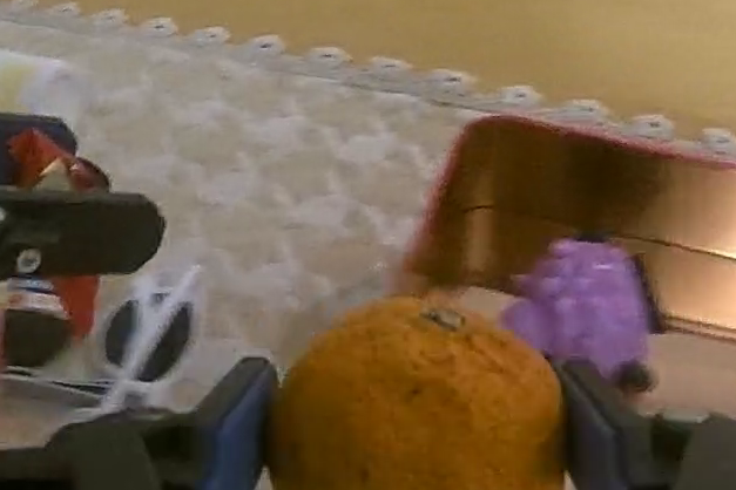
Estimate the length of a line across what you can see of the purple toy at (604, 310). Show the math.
True size ≈ 5.3 cm
Edges: (518, 283), (658, 328)
Size in pixels = √((658 - 518)² + (328 - 283)²) = 147 px
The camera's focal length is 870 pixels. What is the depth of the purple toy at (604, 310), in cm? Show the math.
Depth = focal length · true size / size in pixels = 870 · 5.3 / 147 = 31.4 cm
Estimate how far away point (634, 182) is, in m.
0.34
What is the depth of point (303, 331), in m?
0.34
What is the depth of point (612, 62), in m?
0.47
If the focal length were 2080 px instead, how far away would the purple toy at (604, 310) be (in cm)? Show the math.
Depth = focal length · true size / size in pixels = 2080 · 5.3 / 147 = 75.0 cm
